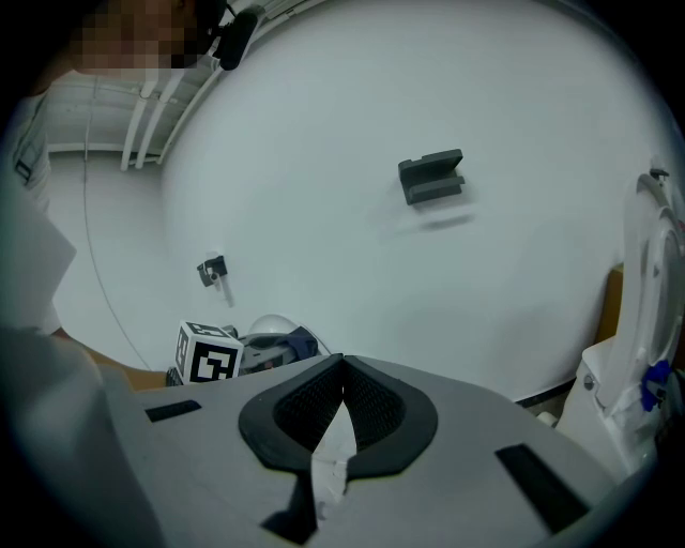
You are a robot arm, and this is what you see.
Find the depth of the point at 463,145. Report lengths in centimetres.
33.8 cm
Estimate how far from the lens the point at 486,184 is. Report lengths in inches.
13.7 in
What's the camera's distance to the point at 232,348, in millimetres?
160 mm
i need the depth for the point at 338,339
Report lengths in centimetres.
63.5 cm
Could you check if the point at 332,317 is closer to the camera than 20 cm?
no
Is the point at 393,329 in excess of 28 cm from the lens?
yes
